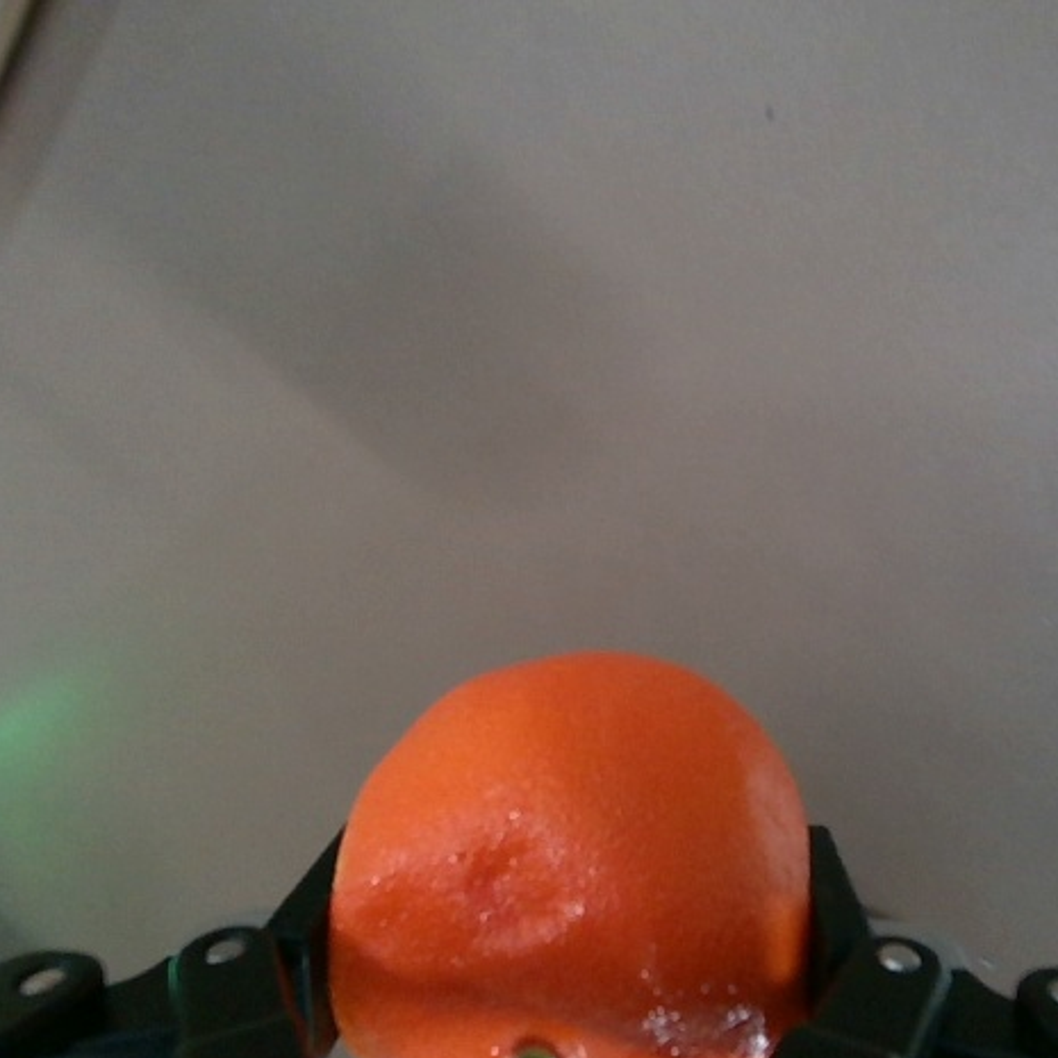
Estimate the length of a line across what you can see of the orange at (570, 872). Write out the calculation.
Actual size ≈ 6.7 cm
Opposite edges: (337, 872), (806, 872)
Size in the image = 806 - 337 = 469 px
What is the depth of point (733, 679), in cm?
33.6
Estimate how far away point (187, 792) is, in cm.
42.0
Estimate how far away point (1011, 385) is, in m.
0.276
